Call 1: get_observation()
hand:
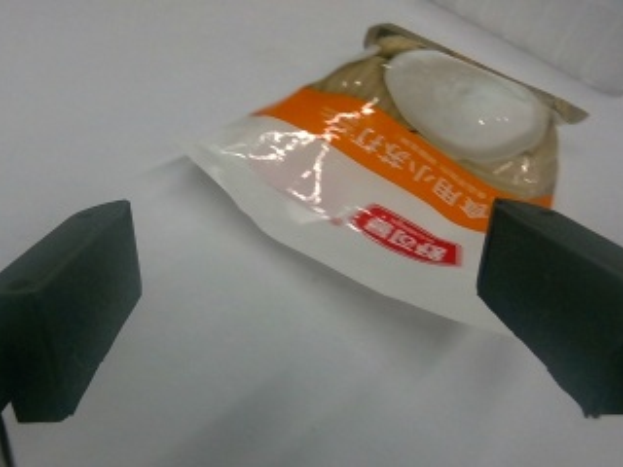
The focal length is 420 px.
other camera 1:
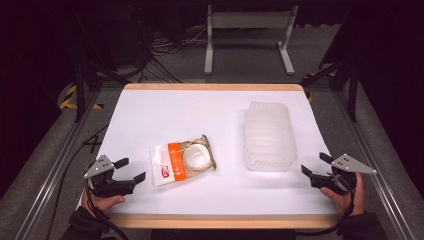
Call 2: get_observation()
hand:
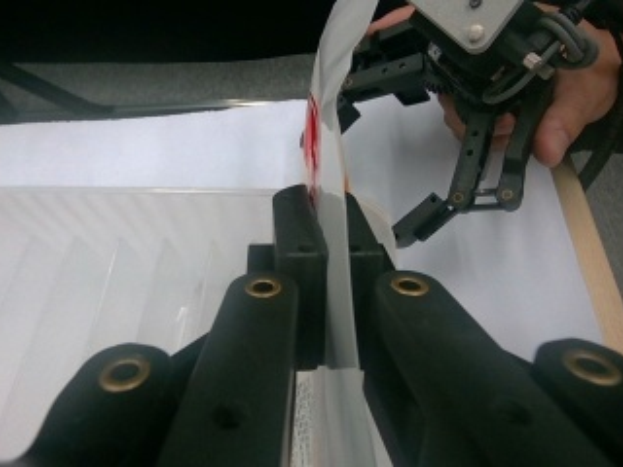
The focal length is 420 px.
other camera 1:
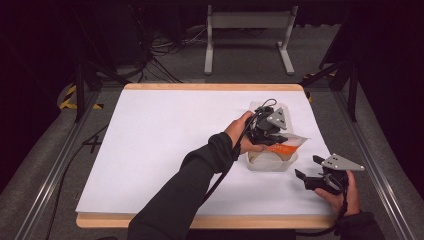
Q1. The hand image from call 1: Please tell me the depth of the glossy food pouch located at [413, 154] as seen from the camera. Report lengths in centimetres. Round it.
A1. 24 centimetres.

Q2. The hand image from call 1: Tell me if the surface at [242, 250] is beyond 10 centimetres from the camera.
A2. Yes.

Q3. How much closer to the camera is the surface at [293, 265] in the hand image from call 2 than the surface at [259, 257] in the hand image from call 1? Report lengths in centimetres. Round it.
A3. 9 centimetres.

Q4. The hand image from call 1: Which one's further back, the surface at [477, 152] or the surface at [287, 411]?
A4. The surface at [477, 152].

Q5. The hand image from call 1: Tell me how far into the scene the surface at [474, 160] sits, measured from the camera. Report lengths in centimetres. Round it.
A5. 25 centimetres.

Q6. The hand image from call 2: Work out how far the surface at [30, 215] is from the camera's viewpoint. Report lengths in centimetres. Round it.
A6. 22 centimetres.

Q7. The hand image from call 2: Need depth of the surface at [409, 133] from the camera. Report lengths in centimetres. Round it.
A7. 32 centimetres.

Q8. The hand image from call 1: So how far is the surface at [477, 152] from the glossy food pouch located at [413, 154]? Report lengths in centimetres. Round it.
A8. 4 centimetres.

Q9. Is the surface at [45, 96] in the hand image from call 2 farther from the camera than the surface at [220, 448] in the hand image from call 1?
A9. Yes.

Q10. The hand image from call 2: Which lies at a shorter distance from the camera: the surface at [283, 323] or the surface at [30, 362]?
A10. The surface at [283, 323].

